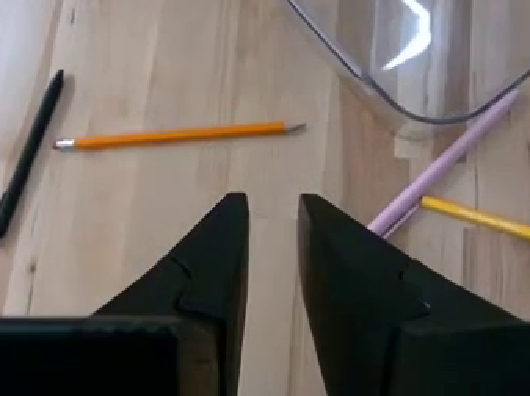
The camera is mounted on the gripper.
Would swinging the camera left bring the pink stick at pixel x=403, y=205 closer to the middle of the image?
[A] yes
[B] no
B
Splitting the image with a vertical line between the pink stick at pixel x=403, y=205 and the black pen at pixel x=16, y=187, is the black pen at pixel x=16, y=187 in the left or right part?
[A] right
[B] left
B
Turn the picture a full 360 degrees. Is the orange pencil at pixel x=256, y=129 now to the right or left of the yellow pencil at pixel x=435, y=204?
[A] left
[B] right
A
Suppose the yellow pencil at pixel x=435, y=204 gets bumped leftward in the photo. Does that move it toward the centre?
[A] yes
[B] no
A
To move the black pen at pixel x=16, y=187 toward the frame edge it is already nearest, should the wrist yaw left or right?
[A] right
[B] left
A
